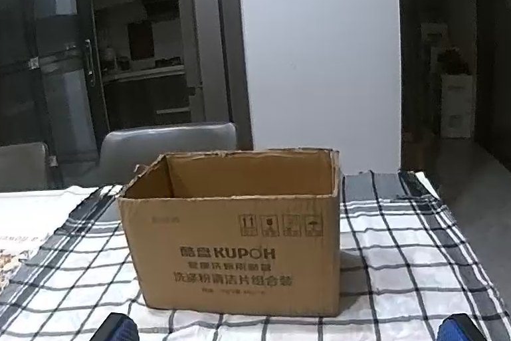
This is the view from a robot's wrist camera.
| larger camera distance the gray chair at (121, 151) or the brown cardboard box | The gray chair. |
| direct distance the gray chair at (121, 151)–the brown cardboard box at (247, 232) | 660 mm. |
